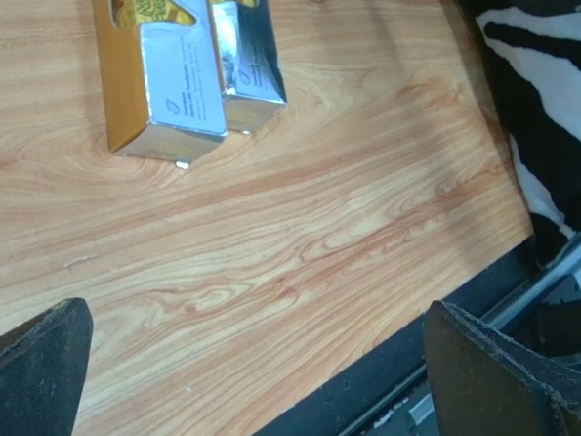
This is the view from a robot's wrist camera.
> Say the depth of the point at [536, 133]. I need it in cm. Tell me briefly.
Seen from the camera, the point at [536, 133] lies at a depth of 60.9 centimeters.
> Say the depth of the point at [86, 341]. I need it in cm. Tell me briefly.
Seen from the camera, the point at [86, 341] lies at a depth of 14.4 centimeters.
> Say the depth of the point at [76, 294]. I need it in cm. Tell me briefly.
Seen from the camera, the point at [76, 294] lies at a depth of 29.0 centimeters.
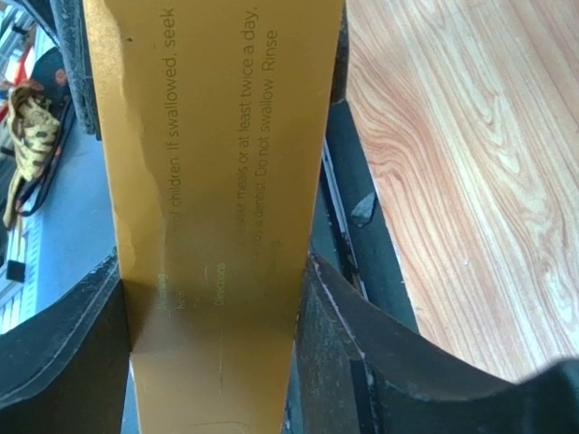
> Say the depth of the point at [111, 266]. I need it in cm. Tell me briefly.
Seen from the camera, the point at [111, 266] lies at a depth of 12.4 centimeters.
> Say the depth of the point at [241, 390]. I need it in cm. Tell me briefly.
Seen from the camera, the point at [241, 390] lies at a depth of 14.3 centimeters.
> Say the depth of the point at [246, 339]. I need it in cm. Tell me briefly.
Seen from the camera, the point at [246, 339] lies at a depth of 13.3 centimeters.
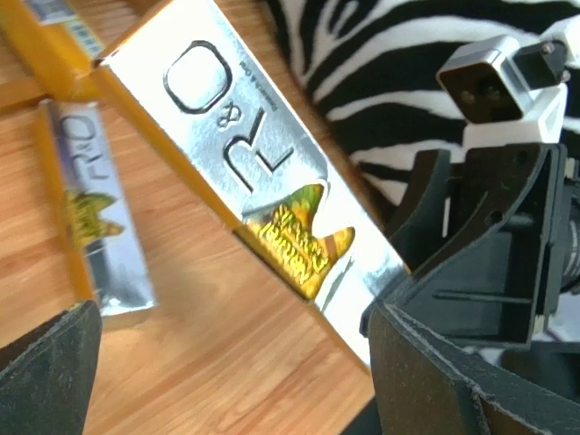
> Say the depth of the point at [96, 260]. I need it in cm. Tell me briefly.
Seen from the camera, the point at [96, 260] lies at a depth of 40.2 centimeters.
> Say the depth of the point at [196, 363]. I need it in cm. Tell me briefly.
Seen from the camera, the point at [196, 363] lies at a depth of 45.5 centimeters.
> Say the depth of the point at [538, 61]. I need it in cm. Tell me briefly.
Seen from the camera, the point at [538, 61] lies at a depth of 30.0 centimeters.
